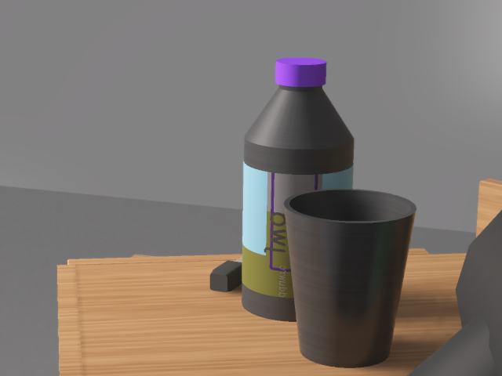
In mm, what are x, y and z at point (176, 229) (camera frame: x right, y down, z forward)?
(-319, 177, 5450)

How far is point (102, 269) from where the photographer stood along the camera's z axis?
0.849 m

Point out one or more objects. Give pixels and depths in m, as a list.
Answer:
- plug [227, 276]: 0.801 m

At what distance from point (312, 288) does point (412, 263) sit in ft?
0.685

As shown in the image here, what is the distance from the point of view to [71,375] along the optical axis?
0.671m

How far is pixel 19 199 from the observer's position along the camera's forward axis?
5.888 m

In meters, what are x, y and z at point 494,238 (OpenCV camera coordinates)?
(0.111, 0.023, 0.575)

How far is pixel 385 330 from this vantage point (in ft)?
2.262

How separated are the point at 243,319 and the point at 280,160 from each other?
0.329 ft

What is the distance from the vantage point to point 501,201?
3.596ft

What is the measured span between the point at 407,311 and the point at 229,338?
0.393ft

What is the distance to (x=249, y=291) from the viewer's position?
0.769 meters

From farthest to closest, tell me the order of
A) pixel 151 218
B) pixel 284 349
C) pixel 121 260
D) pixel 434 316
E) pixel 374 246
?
1. pixel 151 218
2. pixel 121 260
3. pixel 434 316
4. pixel 284 349
5. pixel 374 246

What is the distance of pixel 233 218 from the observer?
5.635m

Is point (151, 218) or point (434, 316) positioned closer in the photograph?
point (434, 316)

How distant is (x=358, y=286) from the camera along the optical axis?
0.670 metres

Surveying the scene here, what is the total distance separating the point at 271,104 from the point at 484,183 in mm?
407

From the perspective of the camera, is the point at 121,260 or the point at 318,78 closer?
the point at 318,78
